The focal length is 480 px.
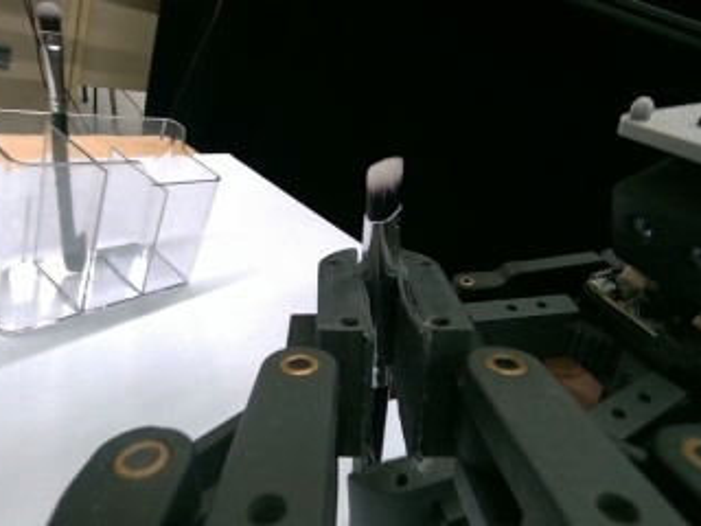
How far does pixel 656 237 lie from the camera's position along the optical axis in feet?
0.489

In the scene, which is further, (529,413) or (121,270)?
(121,270)

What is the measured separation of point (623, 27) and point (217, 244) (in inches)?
30.80

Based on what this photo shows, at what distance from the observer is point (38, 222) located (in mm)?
216

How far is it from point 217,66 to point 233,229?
100.0 centimetres

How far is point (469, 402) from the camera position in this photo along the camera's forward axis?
7.1 centimetres

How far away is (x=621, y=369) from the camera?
15.0 centimetres

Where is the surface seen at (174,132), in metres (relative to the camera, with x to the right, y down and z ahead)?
(-0.120, -0.089, 0.315)

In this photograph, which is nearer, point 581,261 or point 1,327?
point 581,261

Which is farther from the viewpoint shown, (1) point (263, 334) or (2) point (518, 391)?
(1) point (263, 334)

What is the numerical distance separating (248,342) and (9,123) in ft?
0.600

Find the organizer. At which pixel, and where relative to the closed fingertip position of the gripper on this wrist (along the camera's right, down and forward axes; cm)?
[82, 220], offset (-14.2, -2.8, 12.3)

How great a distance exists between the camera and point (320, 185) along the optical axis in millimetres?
1187

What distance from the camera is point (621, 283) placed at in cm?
16.3

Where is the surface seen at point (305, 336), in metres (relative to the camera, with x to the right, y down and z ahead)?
(-0.009, 0.014, 0.090)

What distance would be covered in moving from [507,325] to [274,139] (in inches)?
45.38

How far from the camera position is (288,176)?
123.5 centimetres

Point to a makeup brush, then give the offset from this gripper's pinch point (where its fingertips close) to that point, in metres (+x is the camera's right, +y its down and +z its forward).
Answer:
(382, 220), offset (0.001, -0.014, -0.023)

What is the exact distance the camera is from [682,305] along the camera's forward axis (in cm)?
15.0
